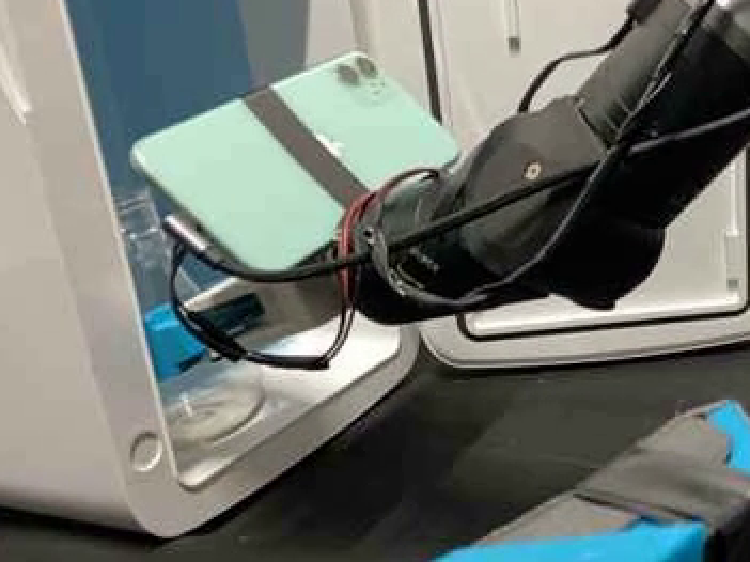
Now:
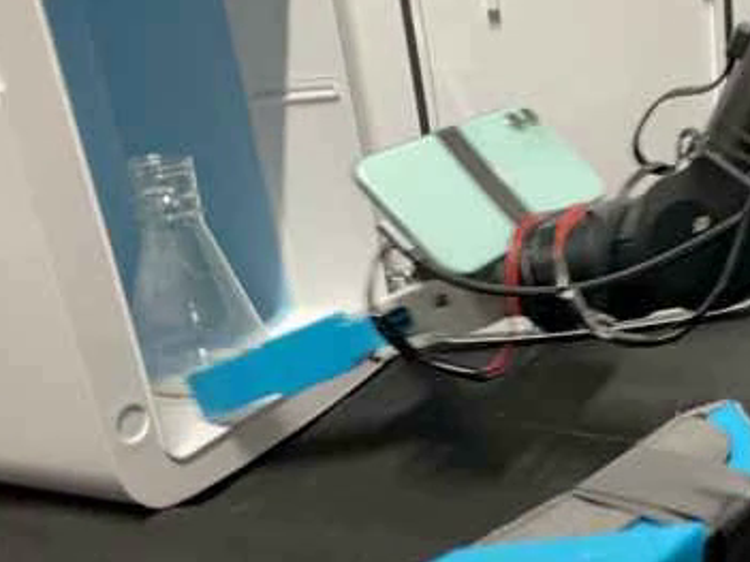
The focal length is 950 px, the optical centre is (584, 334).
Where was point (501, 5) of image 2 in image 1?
[520, 33]
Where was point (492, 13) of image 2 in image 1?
[512, 41]
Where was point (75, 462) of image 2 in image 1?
[83, 483]
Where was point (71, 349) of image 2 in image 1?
[84, 369]
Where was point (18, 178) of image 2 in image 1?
[38, 196]
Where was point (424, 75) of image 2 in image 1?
[441, 100]
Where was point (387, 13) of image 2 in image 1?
[407, 37]
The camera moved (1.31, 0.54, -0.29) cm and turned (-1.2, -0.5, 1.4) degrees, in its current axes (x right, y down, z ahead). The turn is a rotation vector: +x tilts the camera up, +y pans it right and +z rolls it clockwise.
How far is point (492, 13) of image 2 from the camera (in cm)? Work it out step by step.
Same point in image 1: (512, 41)
Lens distortion: small
With the camera's turn undone = (512, 41) rotated by (1.2, 0.5, -1.4) degrees = (512, 21)
Shift in x = 512 - 492 = 20 px
Pixels from centre = 512 - 584 = -72 px
Depth = (focal length * move right - pixels from centre * move ahead) / shift = (950 * 1.31 - (-72) * (-0.29)) / 20 = (1244.5 - 20.88) / 20 = 1223.62 / 20 = 61.2 cm
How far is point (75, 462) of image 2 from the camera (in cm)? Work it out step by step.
Same point in image 1: (83, 483)
Lens distortion: too large to triangulate
Estimated depth ~ 47.4 cm
